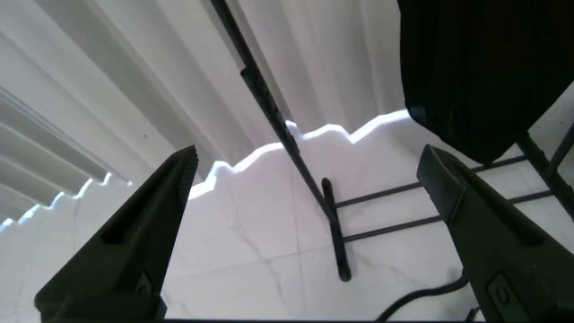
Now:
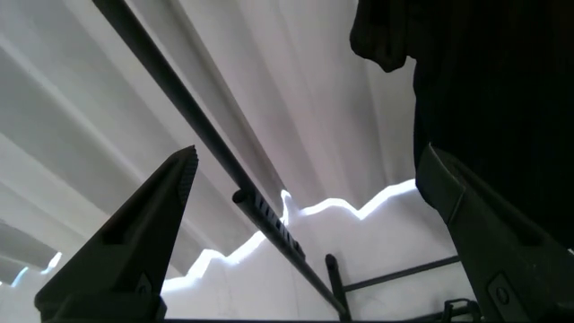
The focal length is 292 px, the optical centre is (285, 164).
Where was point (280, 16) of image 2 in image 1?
out of view
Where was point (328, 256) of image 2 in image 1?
[324, 179]
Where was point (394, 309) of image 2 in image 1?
[378, 220]
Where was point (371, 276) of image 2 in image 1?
[361, 195]
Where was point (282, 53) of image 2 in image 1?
out of view
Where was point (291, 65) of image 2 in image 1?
out of view
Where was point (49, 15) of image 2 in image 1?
out of view
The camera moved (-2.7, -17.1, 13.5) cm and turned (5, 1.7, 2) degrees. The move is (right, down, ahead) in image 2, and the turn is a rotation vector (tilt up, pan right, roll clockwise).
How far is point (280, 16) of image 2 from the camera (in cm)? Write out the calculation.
In image 1: out of view, so can't triangulate
Estimated depth ≈ 66.9 cm
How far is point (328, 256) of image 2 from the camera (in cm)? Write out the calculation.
In image 1: (324, 179)
Lens distortion: small
Corrected for the turn = (324, 179) rotated by (-5, -1.7, -2) degrees = (316, 203)
Disparity in y = 203 - 256 = -53 px
Pixels from centre = 203 - 164 = 39 px
Depth = (focal length * move down - pixels from centre * move ahead) / disparity = (292 * (-17.1) - 39 * 13.5) / (-53) = (-4993.2 - 526.5) / (-53) = -5519.7 / (-53) = 104.1 cm
